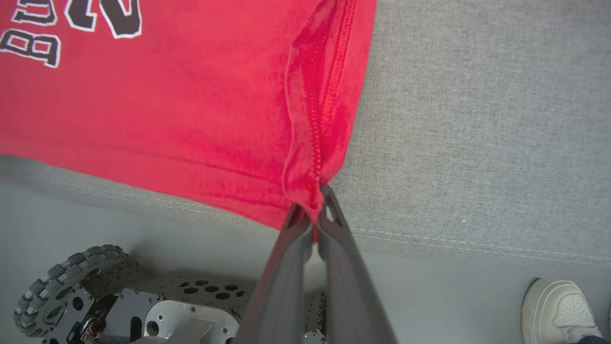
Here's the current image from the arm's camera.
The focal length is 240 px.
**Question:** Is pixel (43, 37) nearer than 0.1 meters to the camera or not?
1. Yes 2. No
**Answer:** 2. No

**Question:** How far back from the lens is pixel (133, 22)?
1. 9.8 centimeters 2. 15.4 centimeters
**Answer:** 2. 15.4 centimeters

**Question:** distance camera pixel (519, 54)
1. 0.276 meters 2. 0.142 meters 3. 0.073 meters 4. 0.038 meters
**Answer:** 2. 0.142 meters

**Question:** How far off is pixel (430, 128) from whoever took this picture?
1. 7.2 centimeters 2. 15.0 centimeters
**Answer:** 2. 15.0 centimeters

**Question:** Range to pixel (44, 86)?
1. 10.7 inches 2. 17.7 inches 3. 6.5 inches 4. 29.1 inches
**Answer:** 3. 6.5 inches

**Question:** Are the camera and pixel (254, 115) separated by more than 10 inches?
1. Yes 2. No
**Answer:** 2. No

